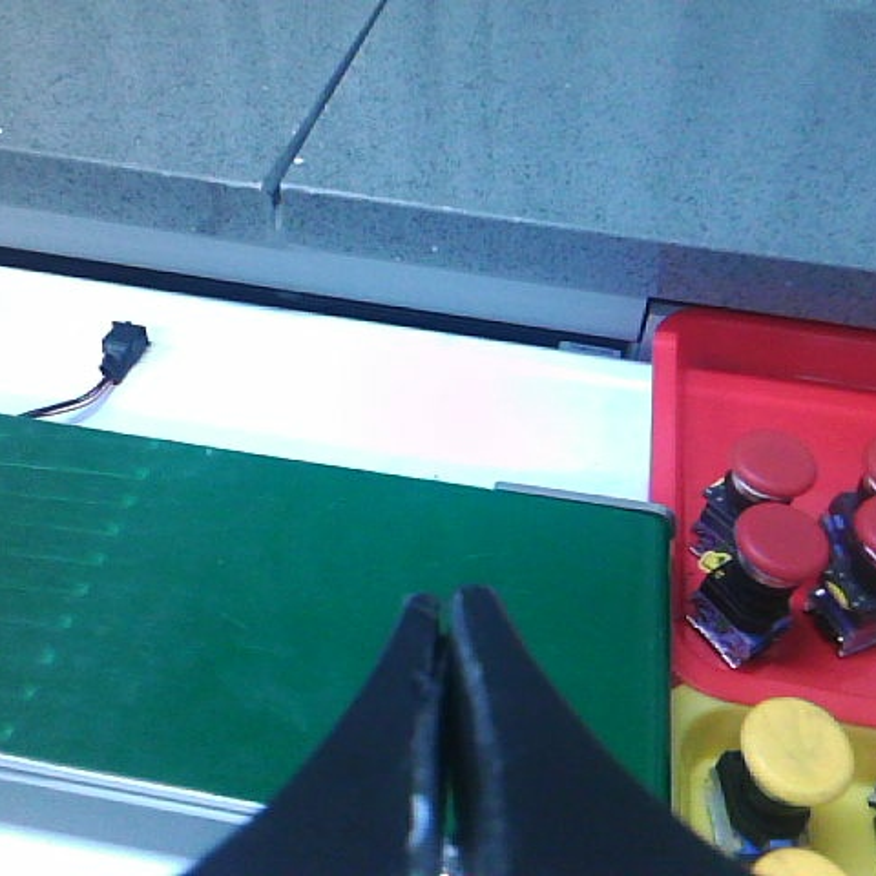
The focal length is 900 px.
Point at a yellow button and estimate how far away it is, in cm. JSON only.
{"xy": [796, 749], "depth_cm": 30.9}
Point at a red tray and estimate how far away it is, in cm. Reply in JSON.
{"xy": [734, 373], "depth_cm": 54.7}
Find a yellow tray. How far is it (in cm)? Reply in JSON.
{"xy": [707, 725], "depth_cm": 36.9}
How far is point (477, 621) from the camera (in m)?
0.102
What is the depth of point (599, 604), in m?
0.356
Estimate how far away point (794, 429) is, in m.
0.515
